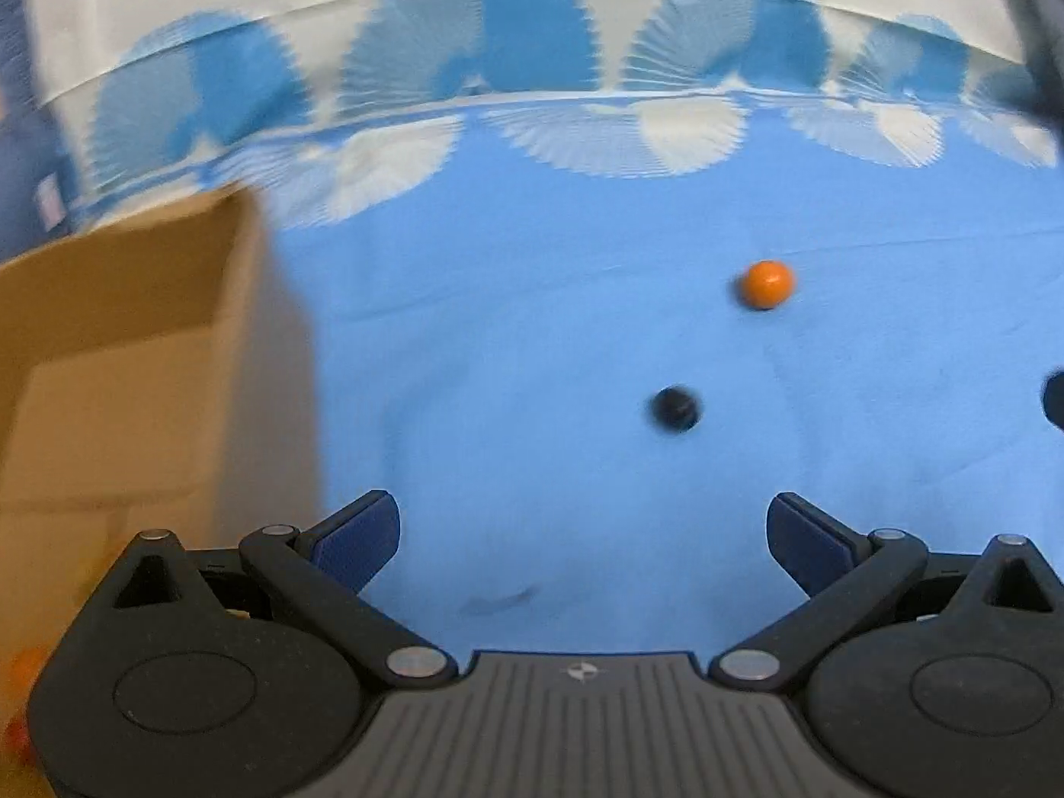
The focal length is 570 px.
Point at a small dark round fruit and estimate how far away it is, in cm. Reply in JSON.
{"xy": [677, 409], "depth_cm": 32.5}
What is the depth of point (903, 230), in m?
0.457
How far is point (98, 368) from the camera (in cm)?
29.7
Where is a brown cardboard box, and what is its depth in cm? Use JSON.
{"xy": [152, 347], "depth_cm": 31.3}
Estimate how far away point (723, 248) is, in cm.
42.7
